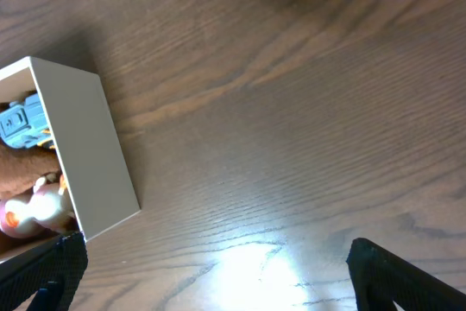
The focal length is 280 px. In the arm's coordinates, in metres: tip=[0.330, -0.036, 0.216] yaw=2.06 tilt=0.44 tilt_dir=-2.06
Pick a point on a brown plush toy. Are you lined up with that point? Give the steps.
Brown plush toy: at (2, 169)
Going straight down, the gripper lands at: (267, 172)
Gap right in the picture ≈ -0.292 m
Gap up in the picture ≈ 0.001 m
Picture right, in the arm's axes = (cos(yaw), sin(yaw)) = (cos(2.06), sin(2.06)) = (-0.470, 0.883)
Picture up, in the arm's axes = (-sin(yaw), cos(yaw)) = (-0.883, -0.470)
Move = gap right × picture right + gap up × picture up = -0.292 × (-0.470, 0.883) + 0.001 × (-0.883, -0.470) = (0.136, -0.258) m
Goal = tip + move = (0.330, -0.036) + (0.136, -0.258) = (0.466, -0.294) m
Distance to move = √(0.136² + (-0.258)²) = 0.292 m
Lined up (within 0.02 m)? 0.292 ≥ 0.02, so no
